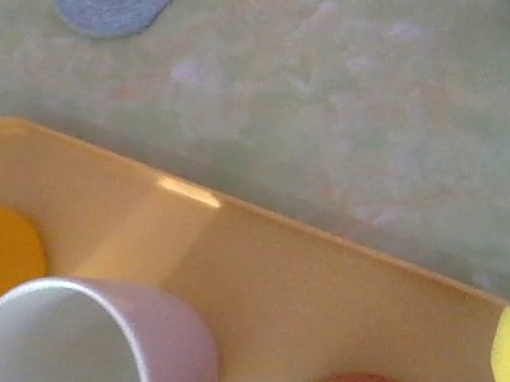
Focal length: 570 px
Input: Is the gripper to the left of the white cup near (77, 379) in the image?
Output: no
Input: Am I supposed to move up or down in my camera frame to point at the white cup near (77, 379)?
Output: down
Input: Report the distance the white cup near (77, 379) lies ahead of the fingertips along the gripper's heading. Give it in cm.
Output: 11.4 cm
